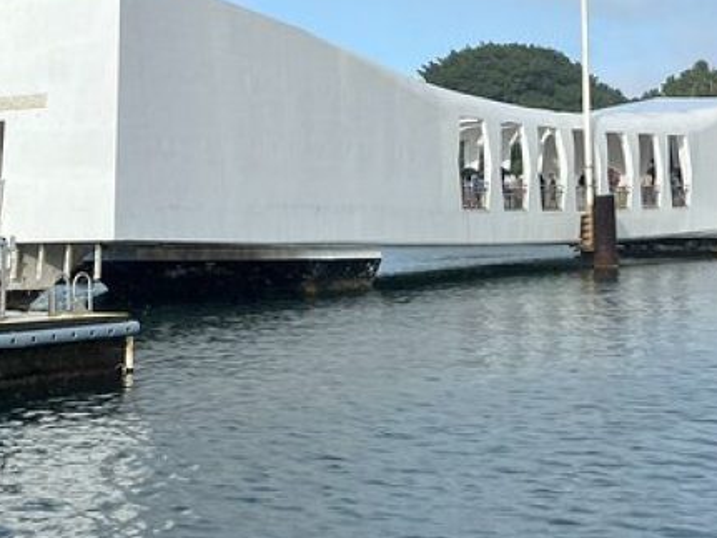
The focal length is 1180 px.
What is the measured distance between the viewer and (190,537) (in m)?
8.40

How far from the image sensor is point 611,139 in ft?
173

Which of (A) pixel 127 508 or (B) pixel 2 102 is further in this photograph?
(B) pixel 2 102

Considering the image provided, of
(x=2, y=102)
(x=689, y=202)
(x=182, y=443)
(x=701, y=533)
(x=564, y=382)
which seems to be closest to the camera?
(x=701, y=533)

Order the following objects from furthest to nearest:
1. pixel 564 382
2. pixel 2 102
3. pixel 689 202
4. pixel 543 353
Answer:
pixel 689 202, pixel 2 102, pixel 543 353, pixel 564 382

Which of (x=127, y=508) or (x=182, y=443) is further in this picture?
(x=182, y=443)

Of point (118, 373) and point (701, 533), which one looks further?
point (118, 373)

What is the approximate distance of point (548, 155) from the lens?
49586 millimetres

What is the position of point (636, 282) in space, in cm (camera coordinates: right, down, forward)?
(868, 42, 3647)

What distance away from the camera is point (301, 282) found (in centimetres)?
3437

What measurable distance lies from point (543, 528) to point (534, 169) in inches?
1407

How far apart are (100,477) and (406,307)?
18.8 metres

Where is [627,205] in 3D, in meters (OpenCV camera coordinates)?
(10.89, -2.55, 47.12)

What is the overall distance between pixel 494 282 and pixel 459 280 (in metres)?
1.67

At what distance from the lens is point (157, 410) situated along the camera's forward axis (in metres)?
14.1

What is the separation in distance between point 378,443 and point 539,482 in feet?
7.60

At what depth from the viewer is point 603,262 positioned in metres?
41.5

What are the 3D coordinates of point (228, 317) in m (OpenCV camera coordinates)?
(-2.87, 1.07, 26.86)

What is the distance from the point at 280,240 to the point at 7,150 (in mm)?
7194

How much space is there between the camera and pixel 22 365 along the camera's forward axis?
1546 cm

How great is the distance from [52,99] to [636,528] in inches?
856

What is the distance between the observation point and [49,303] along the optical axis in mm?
16513

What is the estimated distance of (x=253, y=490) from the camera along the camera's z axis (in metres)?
9.74
